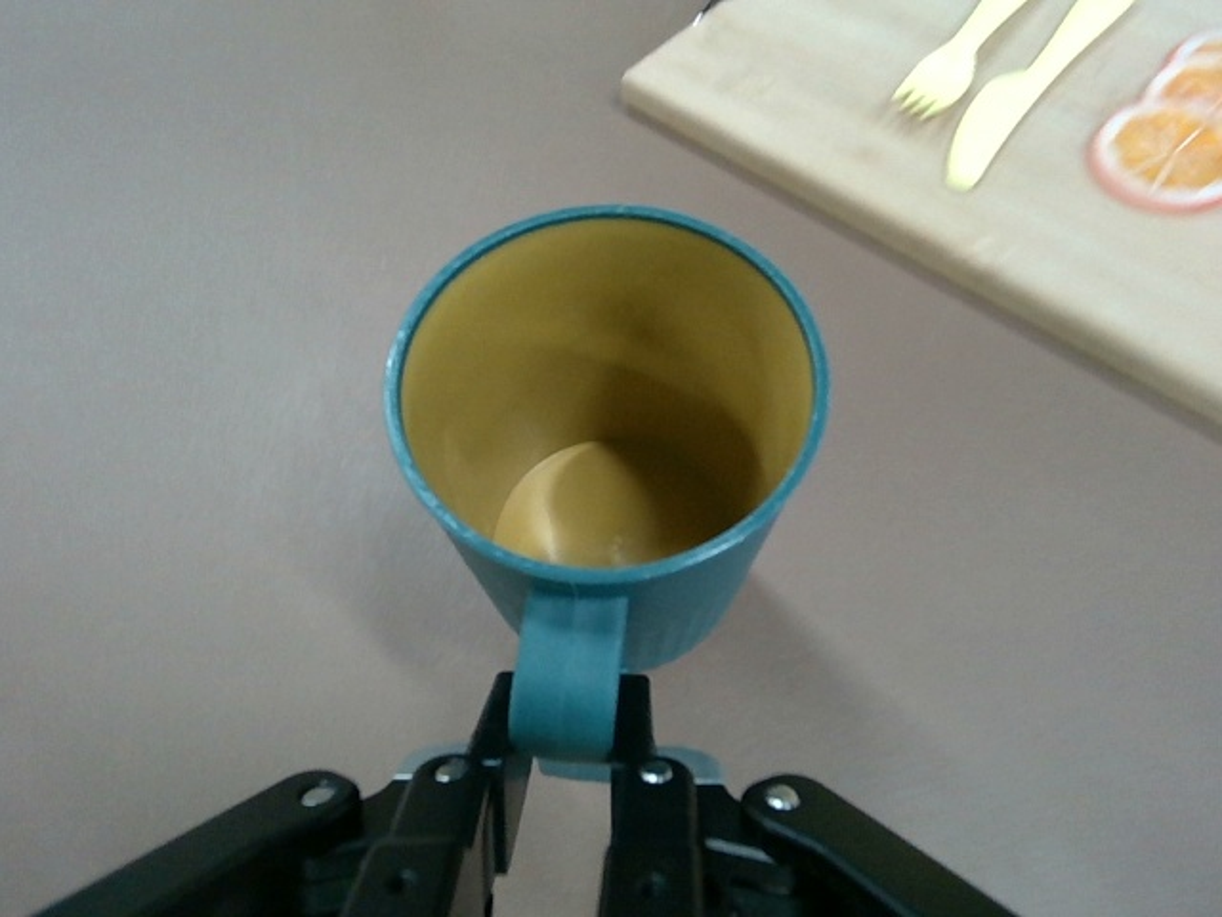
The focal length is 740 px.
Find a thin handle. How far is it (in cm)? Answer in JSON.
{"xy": [569, 669], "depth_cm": 12.4}
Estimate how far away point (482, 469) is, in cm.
18.6
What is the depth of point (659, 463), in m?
0.210
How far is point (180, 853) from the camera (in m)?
0.100
